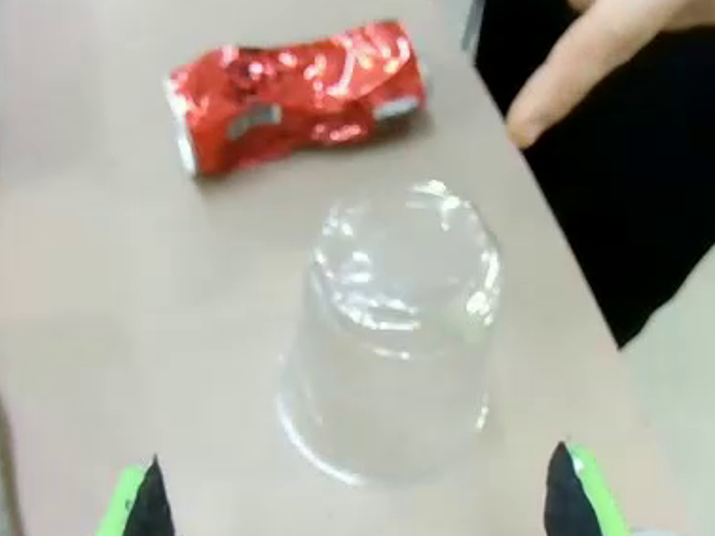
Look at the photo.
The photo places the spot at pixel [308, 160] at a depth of 34.8 cm.
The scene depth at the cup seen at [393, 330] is 18.7 cm.
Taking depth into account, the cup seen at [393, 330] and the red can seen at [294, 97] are 16.9 cm apart.
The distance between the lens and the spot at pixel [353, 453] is 27.0 cm.
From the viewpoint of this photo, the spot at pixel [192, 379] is 28.8 cm away.
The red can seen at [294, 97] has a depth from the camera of 32.0 cm.
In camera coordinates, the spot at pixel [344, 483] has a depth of 26.9 cm.
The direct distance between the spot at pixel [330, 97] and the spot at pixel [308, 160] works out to 3.8 cm.
